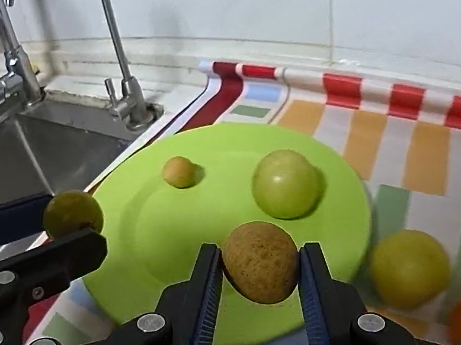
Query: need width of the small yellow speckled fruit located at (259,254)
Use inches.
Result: about 1 in
